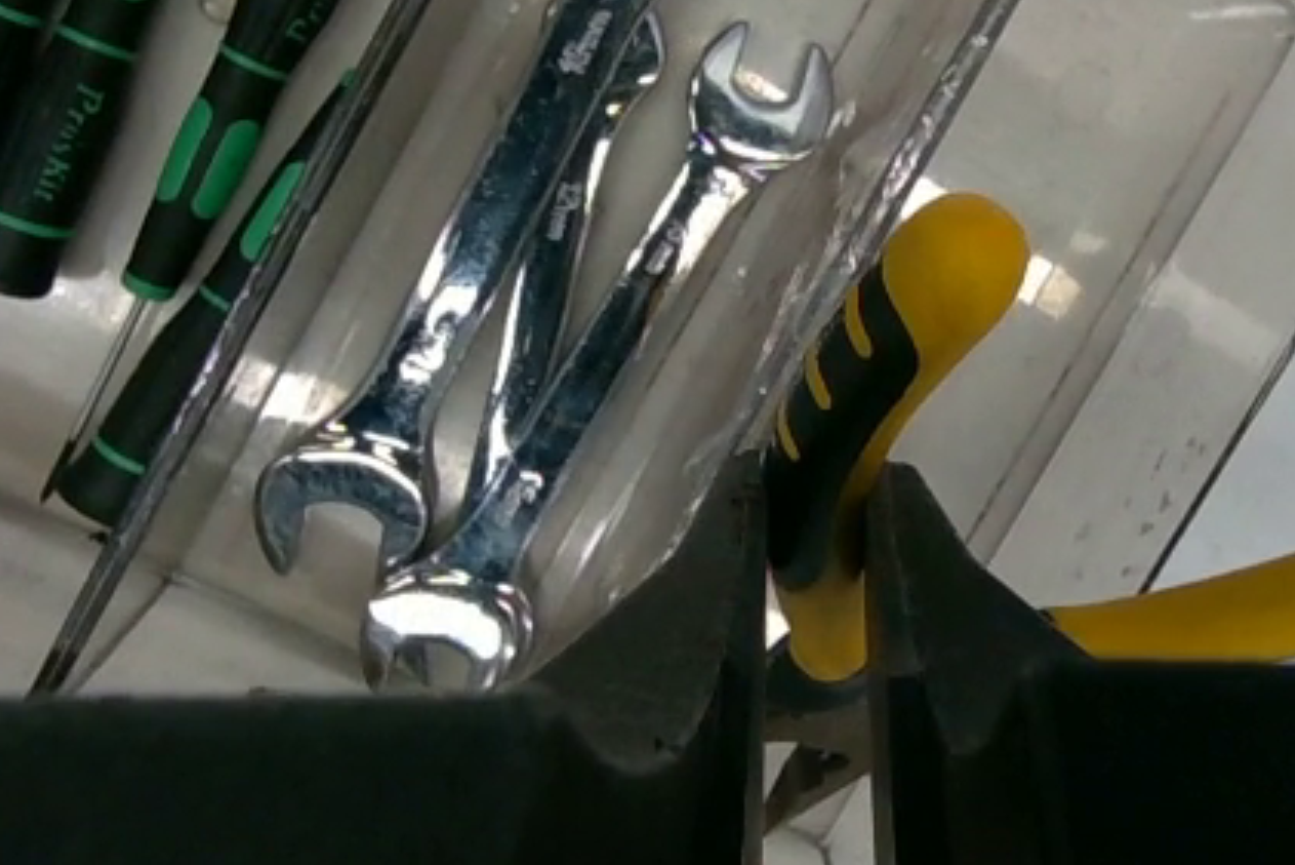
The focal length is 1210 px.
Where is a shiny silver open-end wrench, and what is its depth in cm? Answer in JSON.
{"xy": [456, 601], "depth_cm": 24.2}
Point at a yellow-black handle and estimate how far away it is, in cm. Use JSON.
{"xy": [948, 272], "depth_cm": 11.4}
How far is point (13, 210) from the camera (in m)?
0.211
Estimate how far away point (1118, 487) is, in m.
0.238
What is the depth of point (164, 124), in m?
0.225
